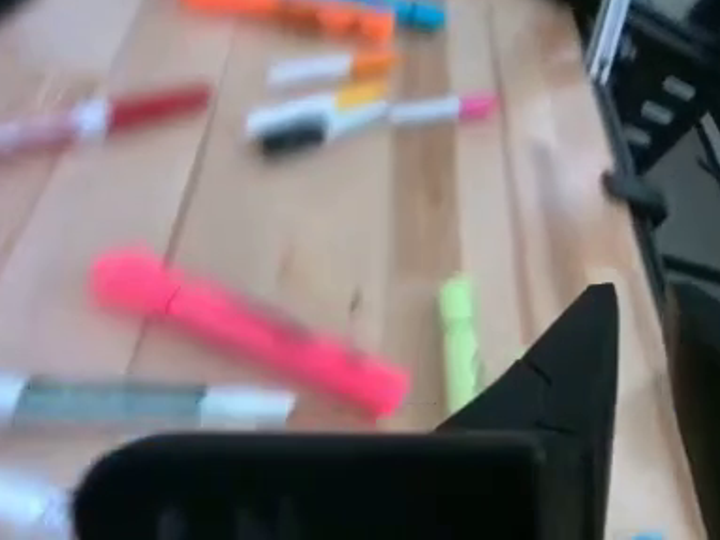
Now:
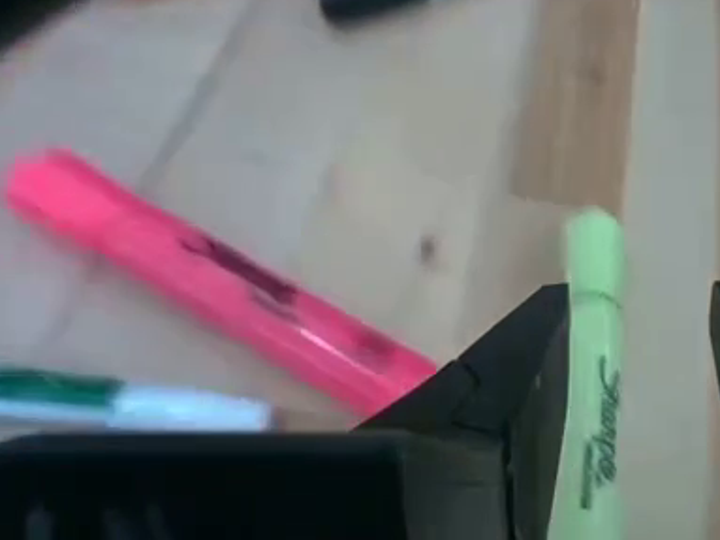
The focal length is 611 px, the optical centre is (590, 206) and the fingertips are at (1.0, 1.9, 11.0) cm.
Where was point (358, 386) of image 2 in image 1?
[347, 382]
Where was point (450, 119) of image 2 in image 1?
[352, 224]
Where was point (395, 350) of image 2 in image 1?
[365, 363]
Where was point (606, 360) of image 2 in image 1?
[475, 361]
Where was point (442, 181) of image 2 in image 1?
[356, 263]
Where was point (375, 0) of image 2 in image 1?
[289, 145]
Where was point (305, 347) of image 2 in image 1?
[314, 362]
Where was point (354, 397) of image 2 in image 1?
[344, 390]
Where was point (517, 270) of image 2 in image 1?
[412, 314]
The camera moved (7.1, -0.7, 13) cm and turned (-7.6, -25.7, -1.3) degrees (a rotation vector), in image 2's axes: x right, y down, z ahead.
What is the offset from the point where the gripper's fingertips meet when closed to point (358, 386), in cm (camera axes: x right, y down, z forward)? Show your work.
In image 1: (347, 382)
Lens distortion: small
Corrected for the turn = (347, 382) rotated by (7.6, 25.7, 1.3) degrees = (633, 285)
Disparity in x = 633 − 358 = 275 px
Pixels from centre = 633 − 590 = 43 px
Depth = (focal length × move right − pixels from centre × move ahead) ÷ disparity = (611 × 7.1 − 43 × 13) ÷ 275 = (4338.1 − 559) ÷ 275 = 3779.1 ÷ 275 = 13.7 cm
Right of the camera = (x − centre x) × depth ÷ focal length = (358 − 590) × 13.7 ÷ 611 = -5.2 cm
Down from the camera = (y − centre y) × depth ÷ focal length = (386 − 206) × 13.7 ÷ 611 = 4.0 cm
From the fingertips = (right, down, depth) − fingertips = (-5.2, 4.0, 13.7) − (1.0, 1.9, 11.0) = (-6.2, 2.1, 2.7) cm
Between the fingers? no
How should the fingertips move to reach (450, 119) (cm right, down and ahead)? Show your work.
In image 1: (352, 224)
Lens distortion: small
Corrected for the turn = (352, 224) rotated by (7.6, 25.7, 1.3) degrees = (638, 141)
Disparity in x = 638 − 450 = 188 px
Pixels from centre = 638 − 590 = 48 px
Depth = (focal length × move right − pixels from centre × move ahead) ÷ disparity = (611 × 7.1 − 48 × 13) ÷ 188 = (4338.1 − 624) ÷ 188 = 3714.1 ÷ 188 = 19.8 cm
Right of the camera = (x − centre x) × depth ÷ focal length = (450 − 590) × 19.8 ÷ 611 = -4.5 cm
Down from the camera = (y − centre y) × depth ÷ focal length = (119 − 206) × 19.8 ÷ 611 = -2.8 cm
From the fingertips = (right, down, depth) − fingertips = (-4.5, -2.8, 19.8) − (1.0, 1.9, 11.0) = (-5.5, -4.7, 8.8) cm
Between the fingers? no
